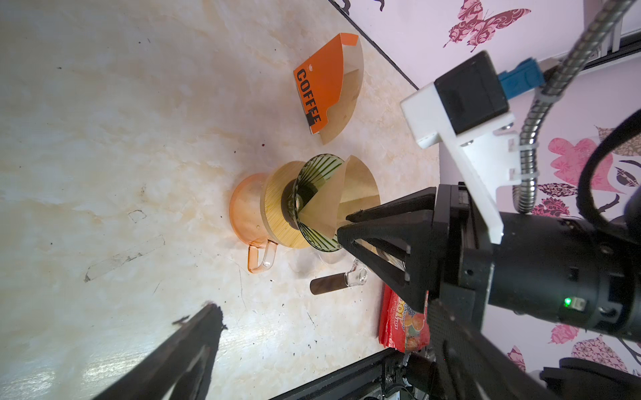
The z-distance from the camera to the point at x=59, y=366 is 20.2 cm.
Seen from the camera, the point at x=236, y=199 lies at a depth of 30.6 cm.
The z-distance from the camera to the point at x=148, y=128 is 26.0 cm.
